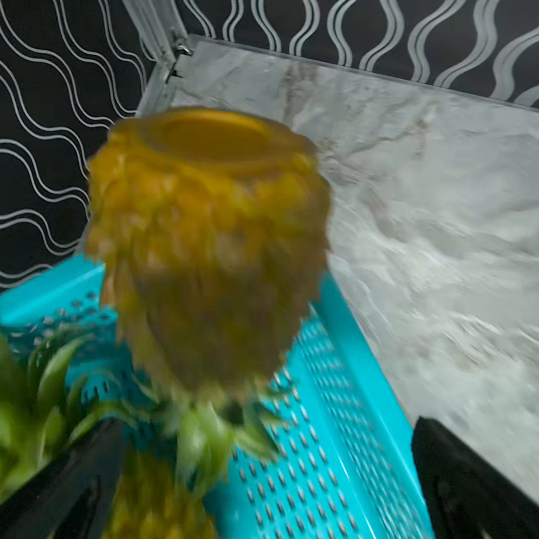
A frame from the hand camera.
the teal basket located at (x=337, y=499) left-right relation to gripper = Right.
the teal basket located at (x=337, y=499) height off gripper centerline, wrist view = 164 millimeters down.
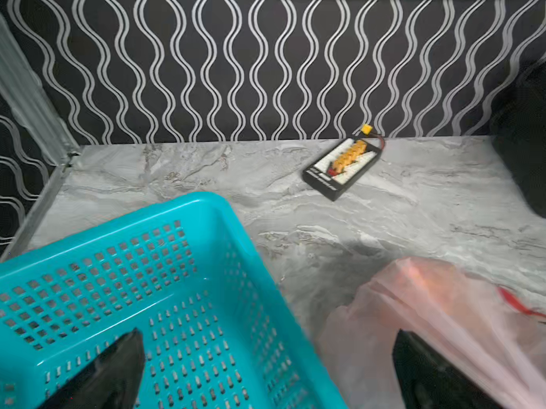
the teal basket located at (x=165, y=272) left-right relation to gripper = Left.
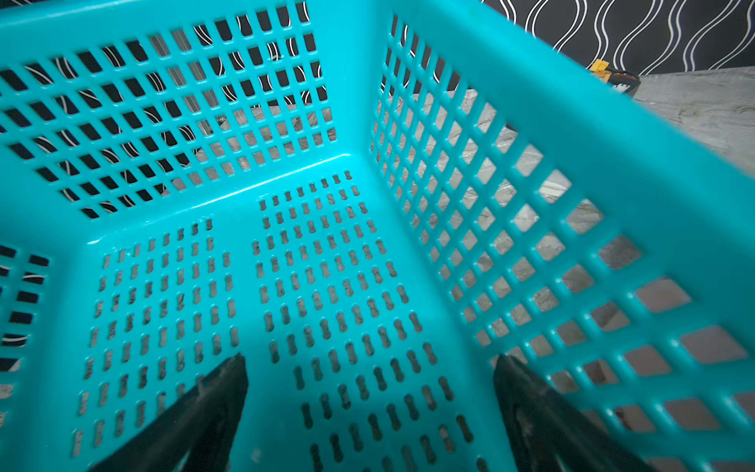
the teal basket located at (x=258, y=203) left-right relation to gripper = Left.
